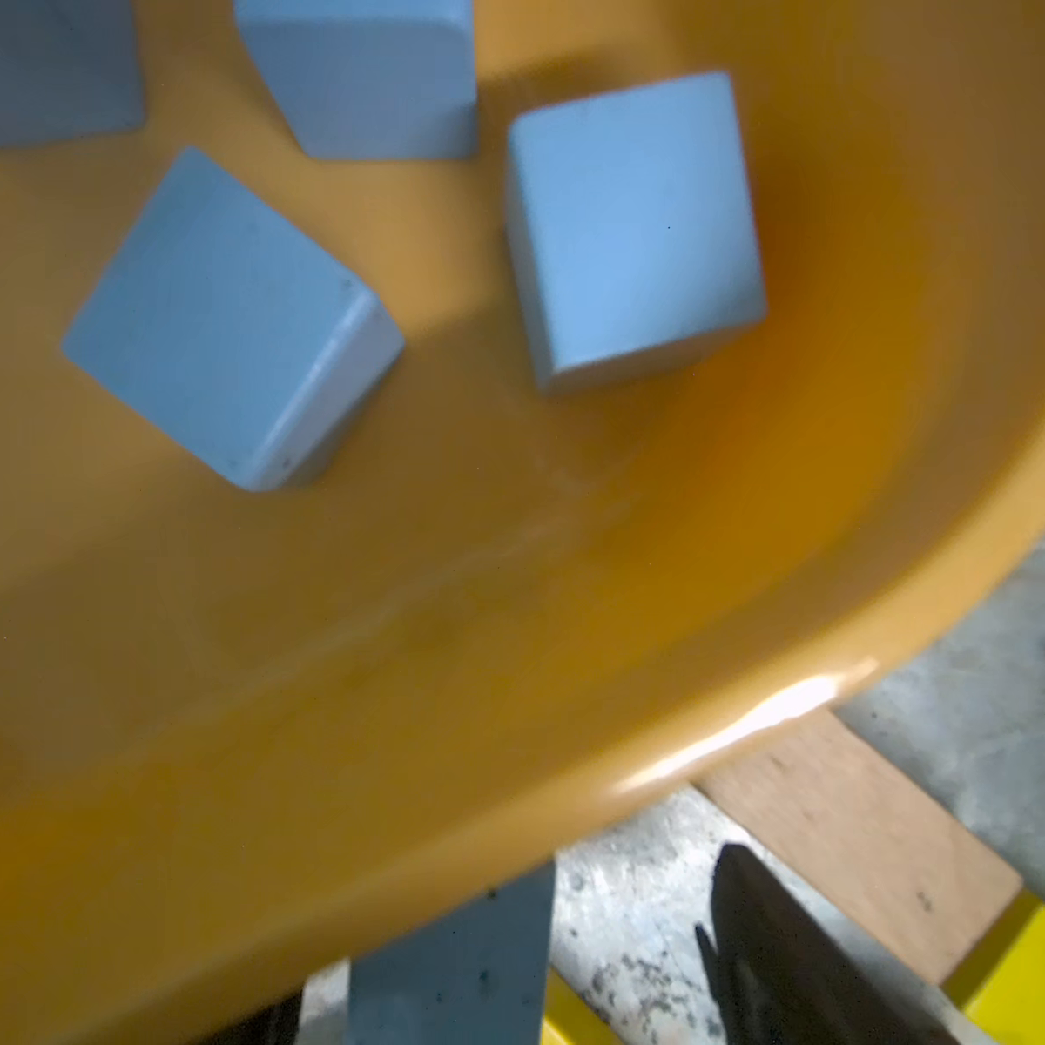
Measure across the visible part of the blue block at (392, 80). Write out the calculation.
True size ≈ 3.0 cm
Opposite edges: (265, 80), (475, 80)
Size in the image = 475 - 265 = 210 px
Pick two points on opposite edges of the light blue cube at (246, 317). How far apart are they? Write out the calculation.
True size ≈ 3.0 cm
Opposite edges: (163, 430), (307, 237)
Size in the image = √((307 - 163)² + (430 - 237)²) = 241 px
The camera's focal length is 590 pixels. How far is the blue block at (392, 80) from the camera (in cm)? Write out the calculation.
Depth = focal length × true size / size in the image = 590 × 3.0 / 210 = 8.4 cm
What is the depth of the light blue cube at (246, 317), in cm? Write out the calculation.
Depth = focal length × true size / size in the image = 590 × 3.0 / 241 = 7.3 cm
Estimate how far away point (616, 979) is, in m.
0.12
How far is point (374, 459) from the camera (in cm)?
10.7
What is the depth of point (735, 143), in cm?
7.6
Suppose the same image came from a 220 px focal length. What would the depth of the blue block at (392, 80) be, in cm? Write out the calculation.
Depth = focal length × true size / size in the image = 220 × 3.0 / 210 = 3.1 cm
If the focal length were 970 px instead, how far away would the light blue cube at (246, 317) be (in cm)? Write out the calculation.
Depth = focal length × true size / size in the image = 970 × 3.0 / 241 = 12.1 cm
